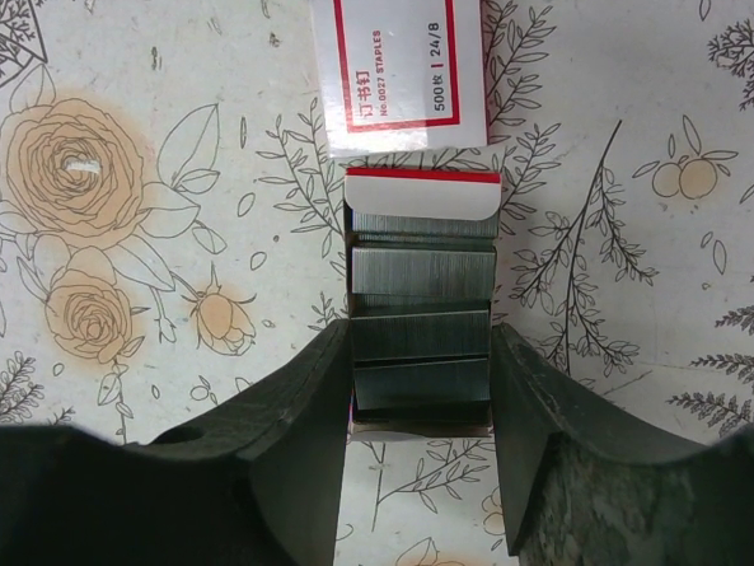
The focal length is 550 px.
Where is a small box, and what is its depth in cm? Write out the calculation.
Location: (394, 3)
Opposite edges: (316, 57), (481, 48)
Apparent size = sqrt((481 - 316)^2 + (57 - 48)^2) = 165 px
Actual size: about 3.8 cm
Depth = focal length * actual size / apparent size = 550 * 3.8 / 165 = 12.7 cm
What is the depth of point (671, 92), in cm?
13.5
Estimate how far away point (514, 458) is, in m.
0.099
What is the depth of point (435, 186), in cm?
13.2
